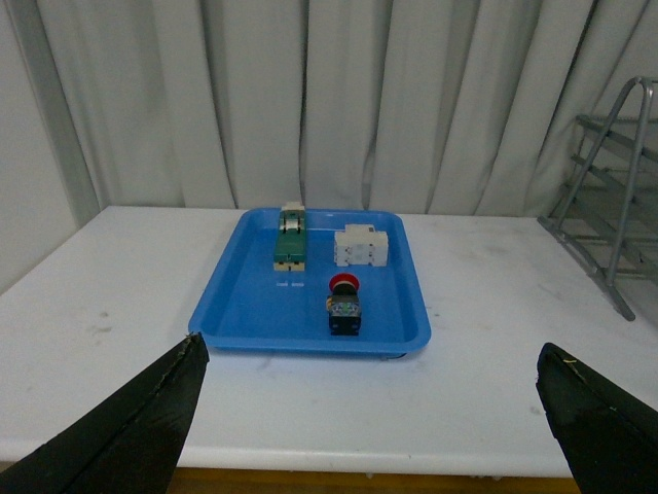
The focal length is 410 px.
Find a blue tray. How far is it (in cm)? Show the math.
Position in the image: (254, 308)
Endpoints: (212, 276), (418, 285)
Size in the image = √((418 - 212)² + (285 - 276)²) = 206 px
Real size ≈ 26.2 cm
Depth = focal length × real size / size in the image = 410 × 26.2 / 206 = 52.1 cm
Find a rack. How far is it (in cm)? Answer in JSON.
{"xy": [604, 220], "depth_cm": 58.1}
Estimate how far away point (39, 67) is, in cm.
60.3
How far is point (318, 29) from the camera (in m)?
0.590
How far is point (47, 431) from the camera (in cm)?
36.6
